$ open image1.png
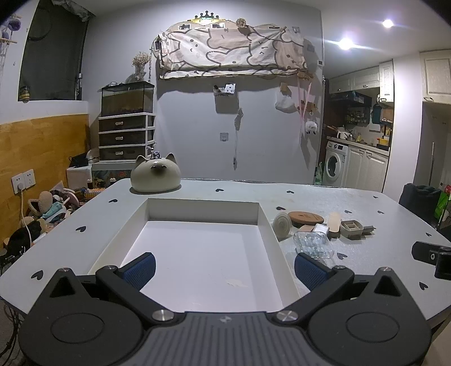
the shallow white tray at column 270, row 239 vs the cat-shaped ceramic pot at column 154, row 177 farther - The cat-shaped ceramic pot
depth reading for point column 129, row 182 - 76cm
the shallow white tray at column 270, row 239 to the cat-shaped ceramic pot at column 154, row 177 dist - 43cm
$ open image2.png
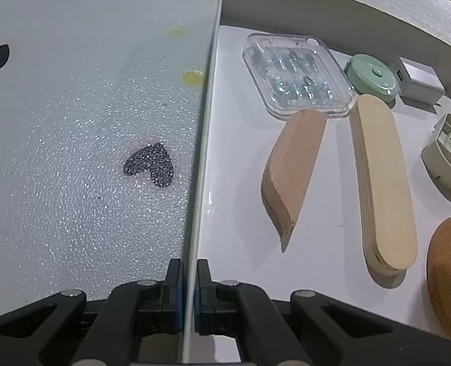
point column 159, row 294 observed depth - 11cm
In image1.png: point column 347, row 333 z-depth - 5cm
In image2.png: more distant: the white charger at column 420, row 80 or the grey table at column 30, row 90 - The white charger
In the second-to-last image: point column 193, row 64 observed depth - 109cm
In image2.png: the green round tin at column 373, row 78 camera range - 26cm
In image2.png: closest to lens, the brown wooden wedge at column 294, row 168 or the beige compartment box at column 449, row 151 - The brown wooden wedge
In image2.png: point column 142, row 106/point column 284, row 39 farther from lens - Point column 284, row 39
